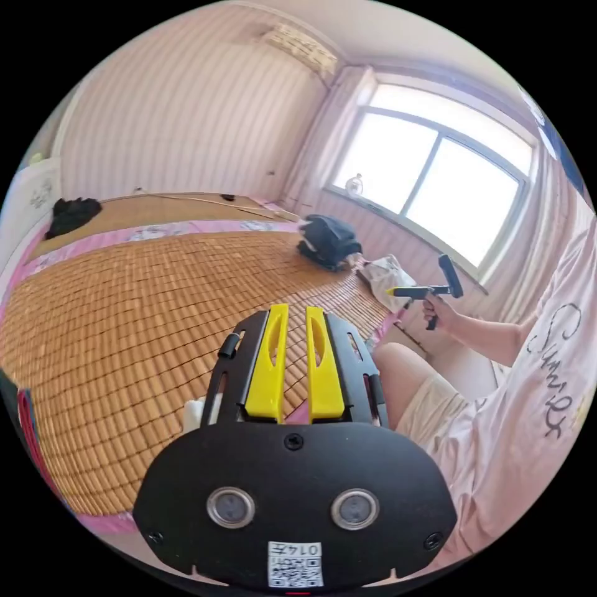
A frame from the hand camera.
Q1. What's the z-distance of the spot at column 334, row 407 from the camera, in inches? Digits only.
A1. 2.4

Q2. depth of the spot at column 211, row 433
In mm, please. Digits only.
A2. 44

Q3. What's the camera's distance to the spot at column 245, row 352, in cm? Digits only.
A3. 8.2

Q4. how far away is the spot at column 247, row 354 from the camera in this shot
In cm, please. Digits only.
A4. 8.1

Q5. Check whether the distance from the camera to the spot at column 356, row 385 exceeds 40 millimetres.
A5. yes

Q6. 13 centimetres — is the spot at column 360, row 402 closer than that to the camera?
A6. yes

